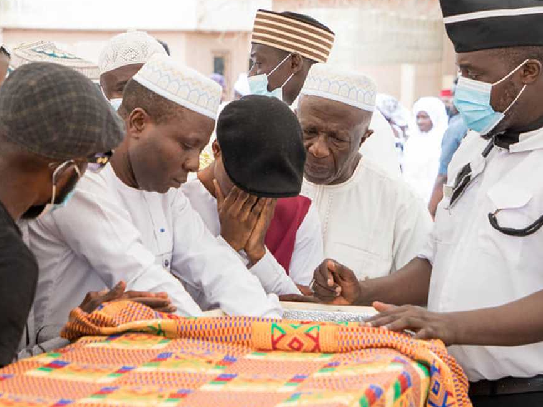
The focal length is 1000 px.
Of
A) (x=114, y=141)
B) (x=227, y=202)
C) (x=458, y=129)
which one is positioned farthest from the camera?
(x=458, y=129)

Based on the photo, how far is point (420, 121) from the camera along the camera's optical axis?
13.5 metres

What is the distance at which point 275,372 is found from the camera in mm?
2503

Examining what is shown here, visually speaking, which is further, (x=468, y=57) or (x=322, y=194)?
(x=322, y=194)

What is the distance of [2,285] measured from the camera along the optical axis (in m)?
2.32

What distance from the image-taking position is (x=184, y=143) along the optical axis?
136 inches

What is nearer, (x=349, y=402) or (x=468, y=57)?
(x=349, y=402)

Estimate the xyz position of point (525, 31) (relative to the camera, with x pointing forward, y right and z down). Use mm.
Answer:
(3473, 882, -597)

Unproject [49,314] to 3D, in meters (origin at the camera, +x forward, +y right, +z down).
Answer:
(3.10, -0.69, 0.34)

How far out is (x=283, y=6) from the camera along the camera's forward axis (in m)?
20.3

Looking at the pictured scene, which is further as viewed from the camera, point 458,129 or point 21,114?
point 458,129

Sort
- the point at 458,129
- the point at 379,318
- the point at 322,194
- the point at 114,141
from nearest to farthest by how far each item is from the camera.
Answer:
the point at 114,141
the point at 379,318
the point at 322,194
the point at 458,129

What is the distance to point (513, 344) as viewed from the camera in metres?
3.15

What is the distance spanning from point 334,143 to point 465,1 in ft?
3.46

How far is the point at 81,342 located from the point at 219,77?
42.1 ft

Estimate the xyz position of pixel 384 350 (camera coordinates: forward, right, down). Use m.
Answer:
(2.69, 0.30, 0.40)

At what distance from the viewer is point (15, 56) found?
178 inches

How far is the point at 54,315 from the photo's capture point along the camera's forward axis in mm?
3101

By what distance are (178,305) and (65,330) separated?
0.41 metres

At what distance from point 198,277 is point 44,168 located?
1148 millimetres

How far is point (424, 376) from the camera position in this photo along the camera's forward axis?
2677mm

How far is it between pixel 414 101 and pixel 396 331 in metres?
16.6

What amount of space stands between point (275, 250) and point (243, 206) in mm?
501
